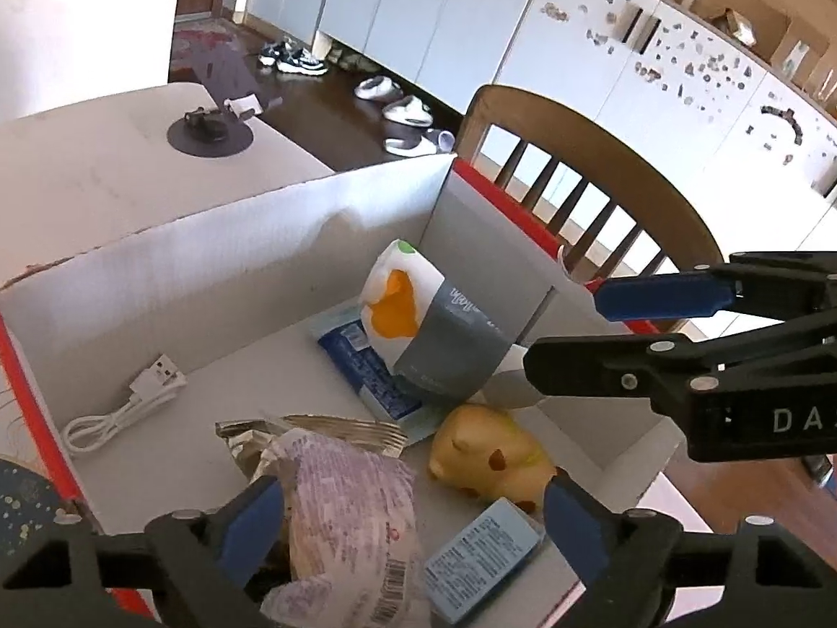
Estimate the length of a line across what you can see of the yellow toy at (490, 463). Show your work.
True span ≈ 4.6 cm
Endpoints: (478, 497), (509, 416)
Span in pixels = √((509 − 478)² + (497 − 416)²) = 87 px
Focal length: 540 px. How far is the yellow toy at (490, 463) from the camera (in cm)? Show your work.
Depth = focal length × true span ÷ span in pixels = 540 × 4.6 ÷ 87 = 28.6 cm
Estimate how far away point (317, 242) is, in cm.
29.9
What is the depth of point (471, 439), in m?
0.271
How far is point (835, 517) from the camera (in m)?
1.567
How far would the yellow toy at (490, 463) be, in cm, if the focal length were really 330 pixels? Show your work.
Depth = focal length × true span ÷ span in pixels = 330 × 4.6 ÷ 87 = 17.4 cm
